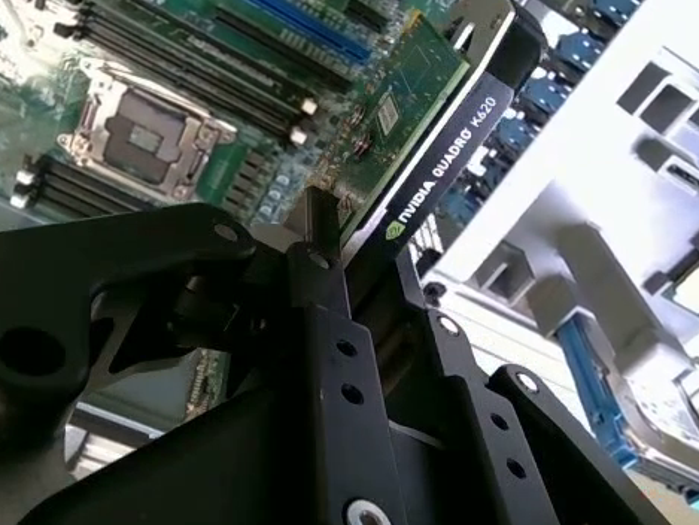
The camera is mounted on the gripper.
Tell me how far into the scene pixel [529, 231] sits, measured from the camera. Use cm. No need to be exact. The depth is 44 centimeters.
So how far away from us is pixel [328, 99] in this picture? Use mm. Around 365 millimeters.
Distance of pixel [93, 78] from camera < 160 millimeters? No
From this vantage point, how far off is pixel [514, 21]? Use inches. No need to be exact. 5 inches or so.
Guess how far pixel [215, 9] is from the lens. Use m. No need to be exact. Looks like 0.34 meters.
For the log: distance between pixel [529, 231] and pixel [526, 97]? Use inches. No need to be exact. The distance is about 8 inches.
